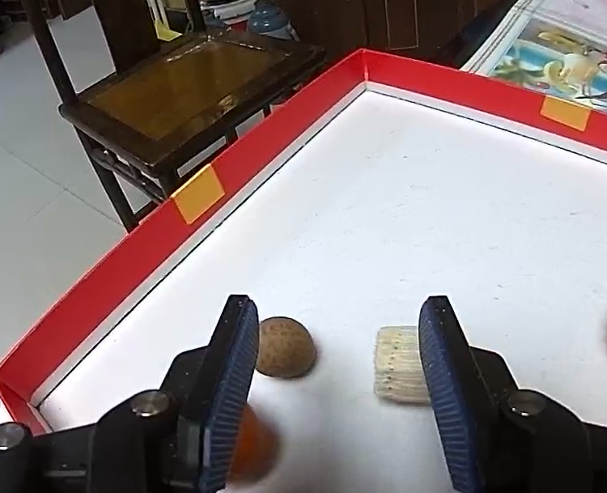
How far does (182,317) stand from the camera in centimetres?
20.3

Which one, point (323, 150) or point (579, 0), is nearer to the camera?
point (323, 150)

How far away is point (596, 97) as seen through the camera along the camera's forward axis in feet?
0.902

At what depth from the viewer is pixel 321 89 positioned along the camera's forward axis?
263 mm

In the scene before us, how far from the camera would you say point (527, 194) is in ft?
0.713

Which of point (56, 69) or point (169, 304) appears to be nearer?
point (169, 304)

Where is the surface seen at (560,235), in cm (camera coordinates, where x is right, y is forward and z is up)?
(11.1, 19.8, 0.2)

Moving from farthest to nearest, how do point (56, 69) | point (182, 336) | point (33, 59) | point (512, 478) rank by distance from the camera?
point (33, 59) → point (56, 69) → point (182, 336) → point (512, 478)

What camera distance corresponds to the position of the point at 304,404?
16.9 cm

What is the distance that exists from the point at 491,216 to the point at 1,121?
252.8 cm

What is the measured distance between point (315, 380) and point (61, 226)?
150.6 cm

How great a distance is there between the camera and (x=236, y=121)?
2.764ft

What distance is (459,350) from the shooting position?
9.7 cm

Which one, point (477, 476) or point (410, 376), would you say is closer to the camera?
point (477, 476)

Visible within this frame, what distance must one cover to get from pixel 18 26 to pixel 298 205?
3943mm

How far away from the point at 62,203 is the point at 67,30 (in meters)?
1.956

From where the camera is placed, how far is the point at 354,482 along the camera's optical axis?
14.7cm

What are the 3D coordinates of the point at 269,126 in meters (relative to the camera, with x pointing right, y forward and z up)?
(-0.017, 0.244, 0.059)

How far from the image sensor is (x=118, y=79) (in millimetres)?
993

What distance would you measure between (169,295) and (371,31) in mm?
1497

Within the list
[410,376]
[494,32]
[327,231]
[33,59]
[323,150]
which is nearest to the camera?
[410,376]

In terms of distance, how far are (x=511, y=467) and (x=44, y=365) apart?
0.585 ft

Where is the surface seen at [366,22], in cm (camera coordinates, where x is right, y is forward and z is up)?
(19.6, 147.6, 71.4)
